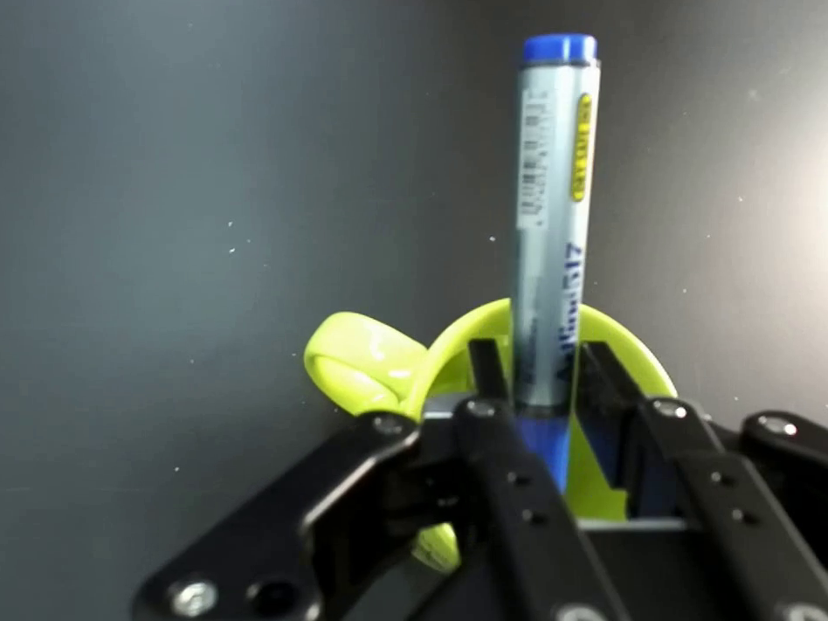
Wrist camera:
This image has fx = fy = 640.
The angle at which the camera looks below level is 69°.
